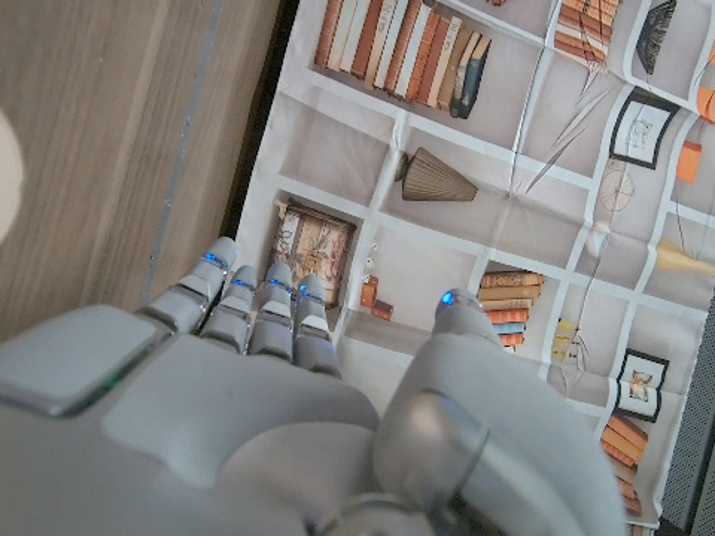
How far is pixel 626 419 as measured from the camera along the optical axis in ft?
2.030

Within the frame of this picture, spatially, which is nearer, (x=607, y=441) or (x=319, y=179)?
(x=319, y=179)

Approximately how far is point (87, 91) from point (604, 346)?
2.477ft

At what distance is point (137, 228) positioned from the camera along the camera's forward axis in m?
0.221

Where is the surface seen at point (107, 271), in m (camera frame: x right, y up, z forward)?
(-0.157, -0.002, 0.196)

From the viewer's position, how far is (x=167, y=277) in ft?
1.007

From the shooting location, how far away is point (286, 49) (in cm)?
49.4

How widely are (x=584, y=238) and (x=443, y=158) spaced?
28.4cm

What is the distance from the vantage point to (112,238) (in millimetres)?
192

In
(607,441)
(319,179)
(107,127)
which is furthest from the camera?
(607,441)

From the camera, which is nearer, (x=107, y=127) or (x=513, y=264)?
(x=107, y=127)

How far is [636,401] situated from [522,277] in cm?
30.2

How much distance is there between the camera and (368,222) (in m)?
0.524

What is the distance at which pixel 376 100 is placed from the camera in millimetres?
506

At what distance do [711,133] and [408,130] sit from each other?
0.562 metres

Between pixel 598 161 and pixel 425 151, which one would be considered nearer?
pixel 425 151

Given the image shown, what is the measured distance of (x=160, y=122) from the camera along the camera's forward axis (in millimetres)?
216

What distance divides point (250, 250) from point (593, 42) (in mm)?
642

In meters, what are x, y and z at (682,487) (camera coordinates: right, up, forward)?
(1.077, -0.676, 1.164)

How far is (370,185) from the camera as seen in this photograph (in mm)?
514

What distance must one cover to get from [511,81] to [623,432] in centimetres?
59.8

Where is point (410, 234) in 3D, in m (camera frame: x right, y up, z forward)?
(0.083, 0.050, 0.540)

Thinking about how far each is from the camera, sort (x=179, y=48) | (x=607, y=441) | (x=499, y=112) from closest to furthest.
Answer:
(x=179, y=48) → (x=499, y=112) → (x=607, y=441)
